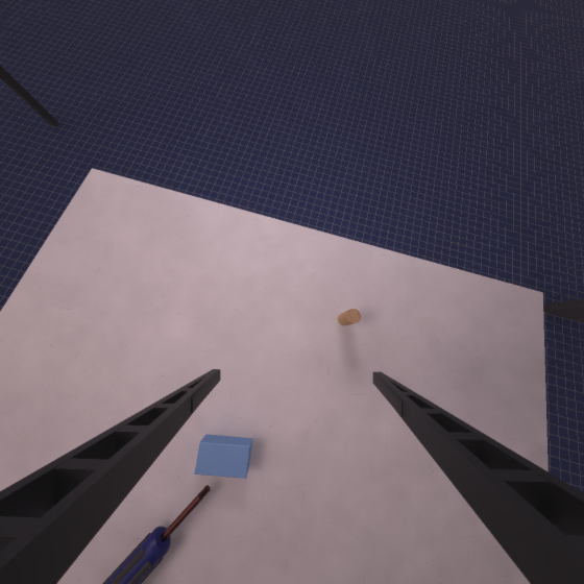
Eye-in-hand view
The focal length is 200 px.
Operator: How far is the block at (223, 456) from me, looking through this camera? Round it. Say it as you would aloud.
Robot: twenty-two centimetres
Operator: Work out how far the block at (223, 456) is from the cylinder at (349, 317). Round it. Say it as you would aloud.
Robot: twenty centimetres
Operator: Find the depth of the screwdriver at (150, 550). Round it. Say it as you would aloud.
Robot: nineteen centimetres
